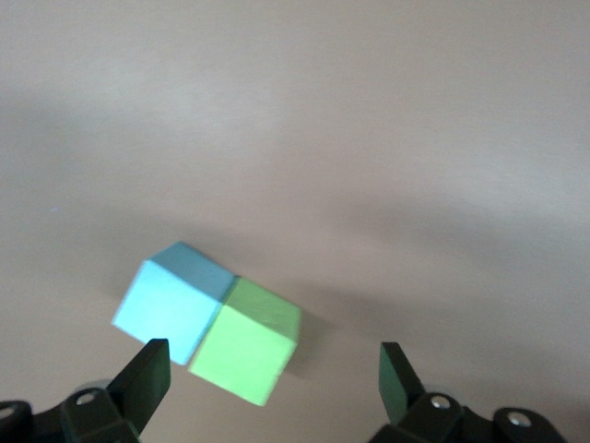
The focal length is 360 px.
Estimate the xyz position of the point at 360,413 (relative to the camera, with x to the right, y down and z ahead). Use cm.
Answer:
(5.8, 17.3, 32.8)

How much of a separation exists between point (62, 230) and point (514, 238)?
1.264 feet

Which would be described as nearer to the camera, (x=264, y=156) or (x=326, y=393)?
(x=264, y=156)

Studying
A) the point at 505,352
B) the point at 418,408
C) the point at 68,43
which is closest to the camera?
the point at 418,408

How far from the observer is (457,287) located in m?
0.302

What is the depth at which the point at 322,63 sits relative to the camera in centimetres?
27.4

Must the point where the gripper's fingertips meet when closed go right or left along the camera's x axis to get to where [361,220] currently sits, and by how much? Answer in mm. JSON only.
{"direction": "right", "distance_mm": 63}

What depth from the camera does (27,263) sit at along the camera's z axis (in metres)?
0.317

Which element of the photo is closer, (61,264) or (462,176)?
(462,176)

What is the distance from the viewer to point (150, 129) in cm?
29.0

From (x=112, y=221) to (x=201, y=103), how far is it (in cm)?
12.7

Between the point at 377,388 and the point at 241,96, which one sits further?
the point at 377,388

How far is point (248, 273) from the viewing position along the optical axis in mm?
309

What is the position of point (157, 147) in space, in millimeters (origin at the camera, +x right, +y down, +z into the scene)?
(-116, -64, 293)

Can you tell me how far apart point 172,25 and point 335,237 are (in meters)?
0.210

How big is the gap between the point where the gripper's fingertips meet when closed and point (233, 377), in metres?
0.115

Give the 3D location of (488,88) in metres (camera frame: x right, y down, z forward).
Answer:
(0.146, -0.105, 0.272)

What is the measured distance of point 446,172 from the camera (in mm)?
285

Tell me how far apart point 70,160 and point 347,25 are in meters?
0.250

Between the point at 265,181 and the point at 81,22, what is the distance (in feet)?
0.618

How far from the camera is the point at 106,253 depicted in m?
0.312

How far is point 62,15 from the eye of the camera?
0.277 metres

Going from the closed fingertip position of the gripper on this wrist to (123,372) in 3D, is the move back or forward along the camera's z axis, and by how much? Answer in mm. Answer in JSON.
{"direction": "back", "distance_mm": 44}

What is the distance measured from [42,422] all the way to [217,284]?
0.575ft

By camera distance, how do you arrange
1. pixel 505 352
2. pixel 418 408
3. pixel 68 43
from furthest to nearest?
1. pixel 505 352
2. pixel 68 43
3. pixel 418 408

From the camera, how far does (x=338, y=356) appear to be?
31.9 cm

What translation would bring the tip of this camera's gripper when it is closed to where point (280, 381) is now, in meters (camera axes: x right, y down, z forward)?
(-0.005, 0.081, 0.162)
